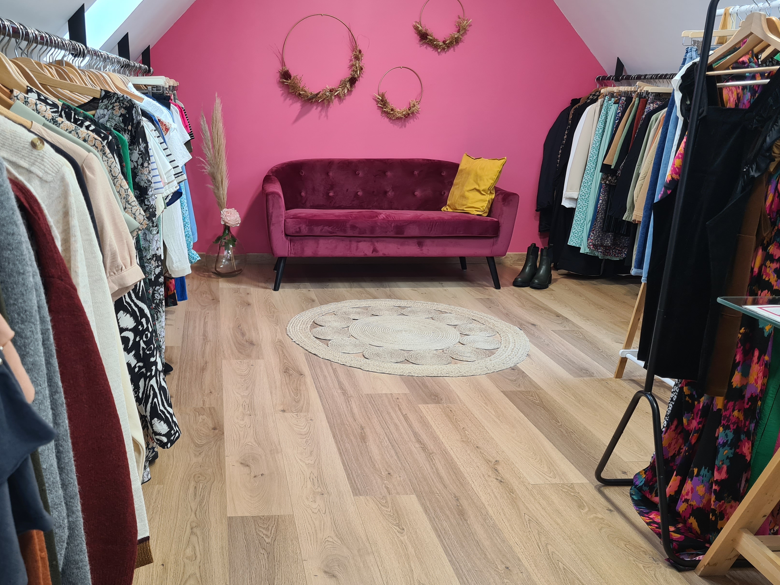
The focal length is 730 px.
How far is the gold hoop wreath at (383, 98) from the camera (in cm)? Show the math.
Opposite edges: (398, 66), (398, 120)
Physical size ≈ 36.3 cm
Size in the image = 120 - 66 = 54 px
Depth = focal length * physical size / size in the image = 730 * 36.3 / 54 = 490.7 cm
